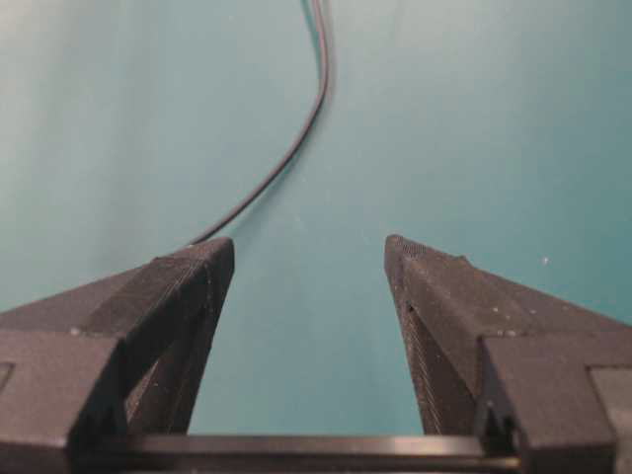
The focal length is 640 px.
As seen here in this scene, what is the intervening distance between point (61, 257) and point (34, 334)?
0.721 ft

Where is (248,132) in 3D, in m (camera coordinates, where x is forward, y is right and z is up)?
(0.322, -0.032, 0.057)

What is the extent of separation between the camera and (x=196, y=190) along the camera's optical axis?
1.001 feet

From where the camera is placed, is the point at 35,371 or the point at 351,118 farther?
the point at 351,118

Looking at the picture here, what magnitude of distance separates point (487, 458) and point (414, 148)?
0.848 ft

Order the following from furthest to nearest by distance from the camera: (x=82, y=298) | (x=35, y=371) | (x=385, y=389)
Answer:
(x=385, y=389)
(x=82, y=298)
(x=35, y=371)

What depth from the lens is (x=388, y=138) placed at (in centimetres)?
32.1

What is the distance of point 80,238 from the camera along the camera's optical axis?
0.956 ft

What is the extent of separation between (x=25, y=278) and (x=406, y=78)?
8.36 inches

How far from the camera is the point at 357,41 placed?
0.353 meters

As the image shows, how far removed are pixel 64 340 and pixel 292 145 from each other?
245 millimetres

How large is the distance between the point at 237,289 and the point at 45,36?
0.190m

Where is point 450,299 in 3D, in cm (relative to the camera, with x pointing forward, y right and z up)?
(9.9, 2.1, -0.8)

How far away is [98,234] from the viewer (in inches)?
11.51

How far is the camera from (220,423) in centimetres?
25.2

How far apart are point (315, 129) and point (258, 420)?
5.79 inches

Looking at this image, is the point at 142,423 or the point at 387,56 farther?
the point at 387,56

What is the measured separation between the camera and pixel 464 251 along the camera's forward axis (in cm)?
29.0

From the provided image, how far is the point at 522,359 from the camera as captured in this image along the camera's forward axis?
0.258 feet

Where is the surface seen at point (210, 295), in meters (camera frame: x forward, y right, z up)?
(0.133, -0.021, -0.010)

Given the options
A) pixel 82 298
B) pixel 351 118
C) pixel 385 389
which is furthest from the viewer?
pixel 351 118

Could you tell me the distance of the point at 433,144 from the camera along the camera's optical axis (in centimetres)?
31.9

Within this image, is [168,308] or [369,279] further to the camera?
[369,279]
